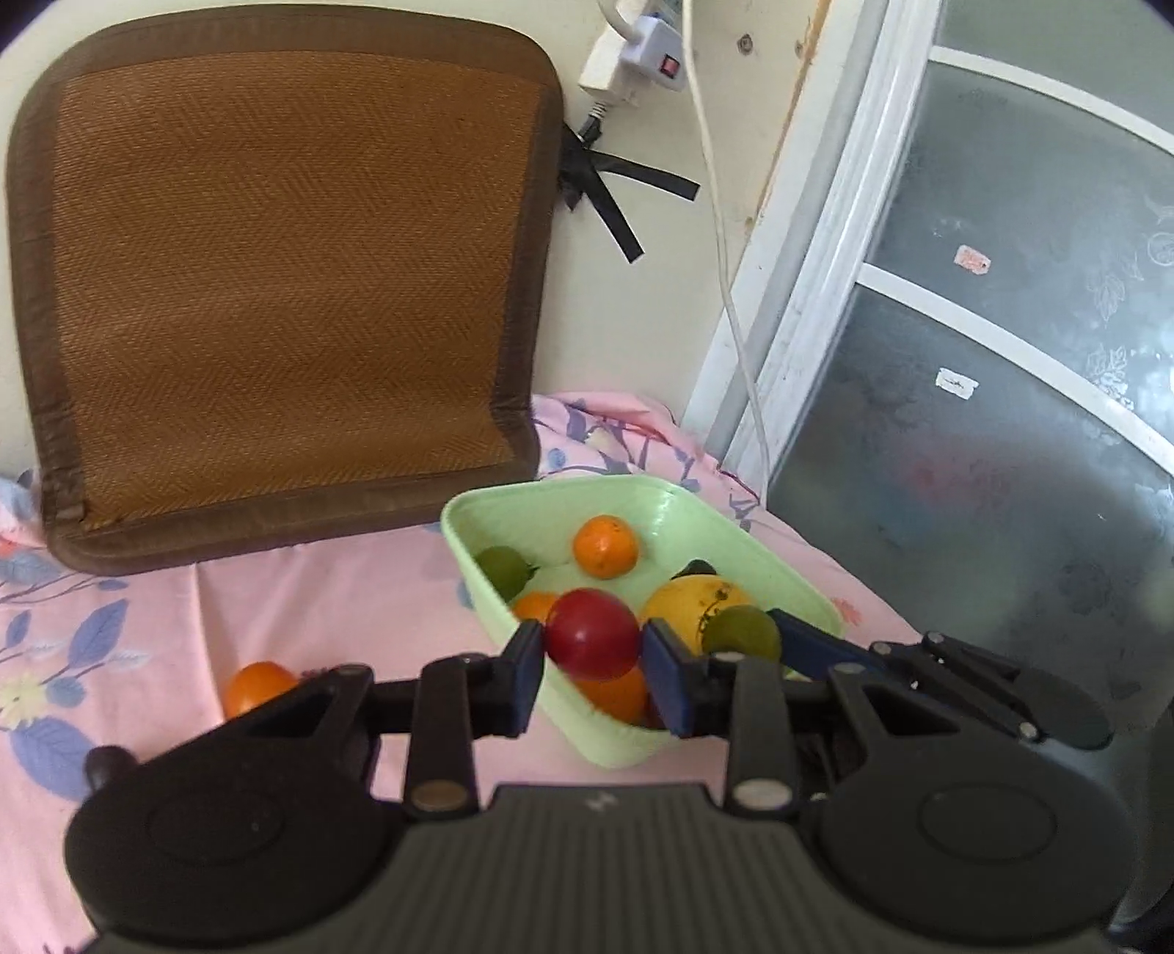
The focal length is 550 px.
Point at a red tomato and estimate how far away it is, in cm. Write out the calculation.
Position in the image: (593, 634)
Edge pixels: (592, 588), (592, 679)
Apparent size = 679 − 588 = 91 px
Physical size ≈ 2.5 cm
Depth = focal length × physical size / apparent size = 550 × 2.5 / 91 = 15.1 cm
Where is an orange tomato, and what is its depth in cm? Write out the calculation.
Position in the image: (605, 548)
Edge pixels: (583, 525), (629, 570)
Apparent size = √((629 − 583)² + (570 − 525)²) = 64 px
Physical size ≈ 3.7 cm
Depth = focal length × physical size / apparent size = 550 × 3.7 / 64 = 31.8 cm
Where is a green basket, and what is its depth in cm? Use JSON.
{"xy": [532, 518], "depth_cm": 31.0}
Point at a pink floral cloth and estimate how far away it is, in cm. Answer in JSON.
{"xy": [401, 594], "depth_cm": 27.5}
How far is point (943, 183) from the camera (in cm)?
37.9
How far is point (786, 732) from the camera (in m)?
0.073
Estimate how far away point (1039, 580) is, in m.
0.374
